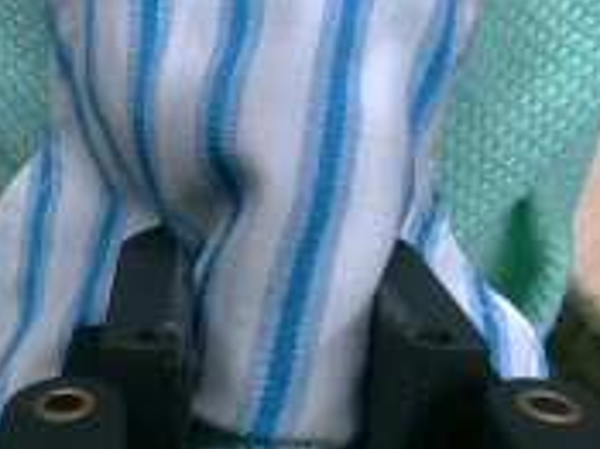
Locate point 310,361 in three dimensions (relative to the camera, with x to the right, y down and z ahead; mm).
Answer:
(1, 16, 86)

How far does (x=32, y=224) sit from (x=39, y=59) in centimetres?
2.6

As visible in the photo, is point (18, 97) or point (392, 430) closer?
point (392, 430)

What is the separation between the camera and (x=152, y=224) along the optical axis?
0.099m

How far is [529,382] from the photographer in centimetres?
7.8

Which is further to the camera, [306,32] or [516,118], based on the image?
[516,118]

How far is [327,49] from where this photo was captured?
8.3 cm

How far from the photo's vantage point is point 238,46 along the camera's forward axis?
8.4cm

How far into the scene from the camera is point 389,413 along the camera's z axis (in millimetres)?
81

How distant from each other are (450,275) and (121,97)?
4.9cm

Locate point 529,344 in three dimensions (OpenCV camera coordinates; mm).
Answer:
(31, 17, 108)

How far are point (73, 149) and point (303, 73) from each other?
36 mm

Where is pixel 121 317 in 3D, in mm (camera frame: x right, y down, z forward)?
(-19, 10, 77)

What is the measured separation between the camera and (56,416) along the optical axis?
0.214 feet

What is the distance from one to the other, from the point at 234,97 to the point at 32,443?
0.142ft

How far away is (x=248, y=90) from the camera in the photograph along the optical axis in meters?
0.084

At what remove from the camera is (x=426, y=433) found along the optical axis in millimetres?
78

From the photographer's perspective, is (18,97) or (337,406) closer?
(337,406)

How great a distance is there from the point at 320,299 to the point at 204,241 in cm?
1.7

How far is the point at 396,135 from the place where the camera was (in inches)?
3.43
